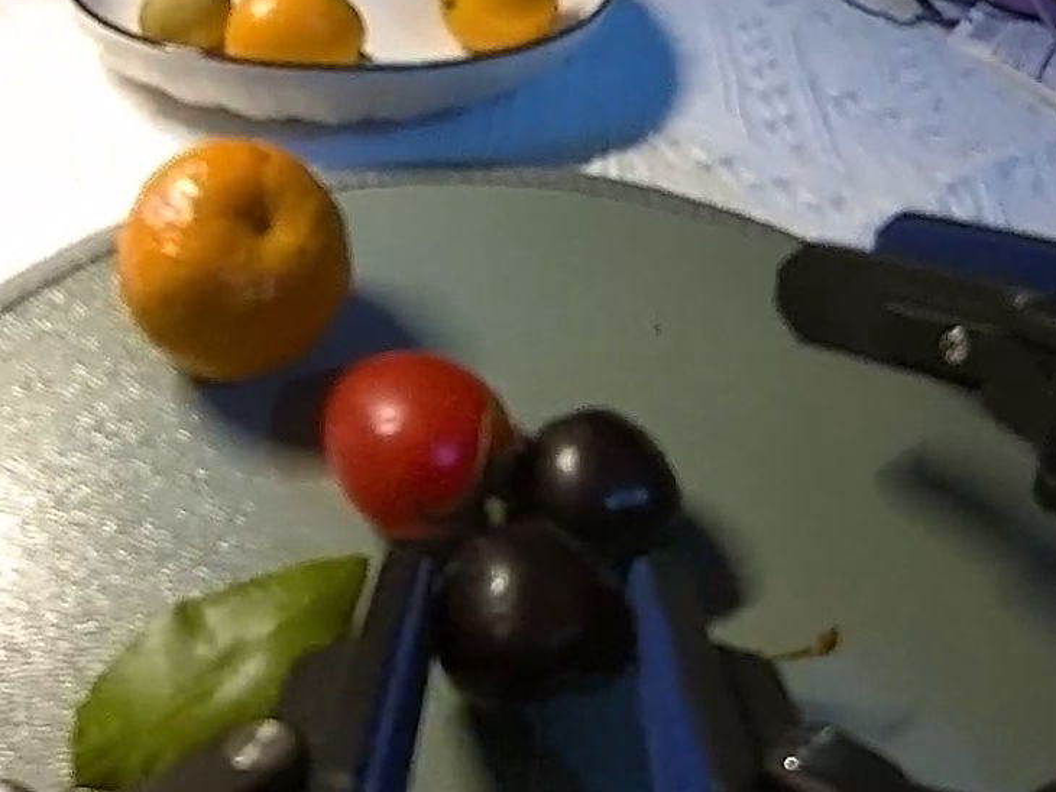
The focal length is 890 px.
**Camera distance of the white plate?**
About 8.2 inches

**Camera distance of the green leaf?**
About 4.8 inches

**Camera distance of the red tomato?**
About 5.2 inches

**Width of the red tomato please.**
About 1.2 inches

